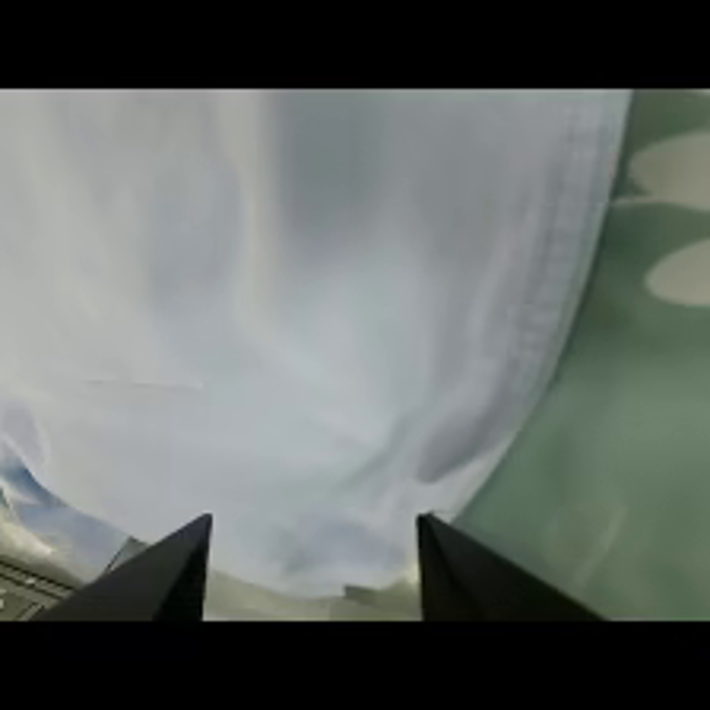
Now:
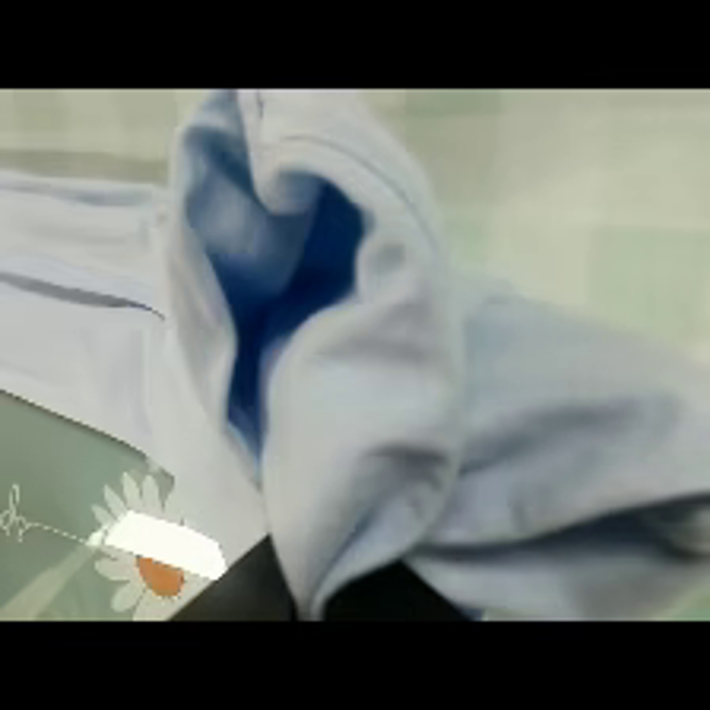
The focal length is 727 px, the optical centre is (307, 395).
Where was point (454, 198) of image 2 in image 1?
out of view
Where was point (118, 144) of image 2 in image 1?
out of view
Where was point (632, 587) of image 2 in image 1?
out of view
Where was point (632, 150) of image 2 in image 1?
out of view
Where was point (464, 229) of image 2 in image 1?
out of view
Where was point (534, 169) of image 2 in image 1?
out of view
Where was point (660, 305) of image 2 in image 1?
out of view
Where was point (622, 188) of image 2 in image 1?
out of view
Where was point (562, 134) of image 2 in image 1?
out of view
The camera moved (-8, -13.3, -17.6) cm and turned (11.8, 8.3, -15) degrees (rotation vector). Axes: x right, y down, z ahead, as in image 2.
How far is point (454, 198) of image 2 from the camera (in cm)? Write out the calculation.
Match in image 1: out of view, so can't triangulate
Estimated depth ~ 28.6 cm
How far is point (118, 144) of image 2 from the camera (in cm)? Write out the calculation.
Match in image 1: out of view, so can't triangulate
Estimated depth ~ 36.8 cm
